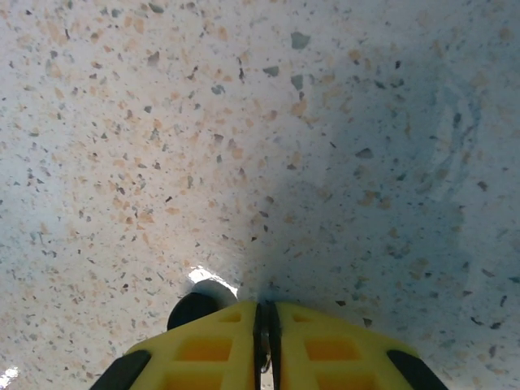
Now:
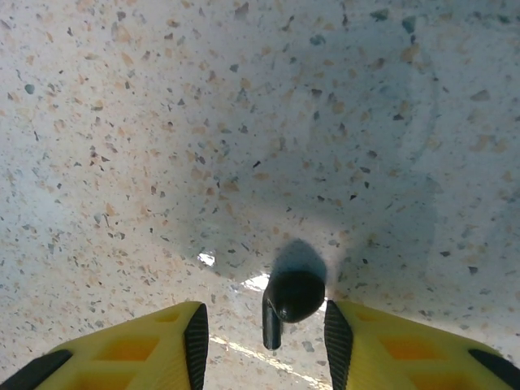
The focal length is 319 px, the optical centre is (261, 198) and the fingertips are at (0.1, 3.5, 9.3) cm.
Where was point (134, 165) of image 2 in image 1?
[65, 189]
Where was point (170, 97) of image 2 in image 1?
[94, 130]
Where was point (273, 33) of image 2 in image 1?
[180, 81]
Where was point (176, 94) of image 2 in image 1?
[100, 128]
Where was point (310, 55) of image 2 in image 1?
[212, 103]
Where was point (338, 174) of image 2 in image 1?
[240, 215]
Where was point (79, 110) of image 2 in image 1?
[18, 135]
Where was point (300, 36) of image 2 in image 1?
[203, 85]
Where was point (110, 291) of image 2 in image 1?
[43, 306]
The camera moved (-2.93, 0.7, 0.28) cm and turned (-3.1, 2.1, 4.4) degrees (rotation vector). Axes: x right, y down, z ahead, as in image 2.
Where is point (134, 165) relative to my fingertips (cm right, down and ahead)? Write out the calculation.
Match in image 1: (65, 189)
Lens distortion: small
Corrected for the turn = (65, 189) rotated by (3.1, -2.1, -4.4) degrees = (47, 187)
Parallax in x = 47 - 134 = -87 px
Pixels from centre = 47 - 261 = -214 px
Depth = (focal length * move right - pixels from centre * move ahead) / parallax = (319 * (-2.93) - (-214) * 0.28) / (-87) = (-934.67 - (-59.92)) / (-87) = -874.75 / (-87) = 10.1 cm
Right of the camera = (x - centre x) * depth / focal length = (134 - 261) * 10.1 / 319 = -4.0 cm
Down from the camera = (y - centre y) * depth / focal length = (165 - 198) * 10.1 / 319 = -1.0 cm
From the fingertips = (right, down, depth) - fingertips = (-4.0, -1.0, 10.1) - (0.1, 3.5, 9.3) = (-4.1, -4.5, 0.8) cm
Is that point where the fingertips would close? no
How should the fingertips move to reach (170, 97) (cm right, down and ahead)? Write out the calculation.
Match in image 1: (94, 130)
Lens distortion: small
Corrected for the turn = (94, 130) rotated by (3.1, -2.1, -4.4) degrees = (71, 124)
Parallax in x = 71 - 170 = -99 px
Pixels from centre = 71 - 261 = -190 px
Depth = (focal length * move right - pixels from centre * move ahead) / parallax = (319 * (-2.93) - (-190) * 0.28) / (-99) = (-934.67 - (-53.2)) / (-99) = -881.47 / (-99) = 8.9 cm
Right of the camera = (x - centre x) * depth / focal length = (170 - 261) * 8.9 / 319 = -2.5 cm
Down from the camera = (y - centre y) * depth / focal length = (97 - 198) * 8.9 / 319 = -2.8 cm
From the fingertips = (right, down, depth) - fingertips = (-2.5, -2.8, 8.9) - (0.1, 3.5, 9.3) = (-2.6, -6.3, -0.4) cm
Is that point where the fingertips would close? no
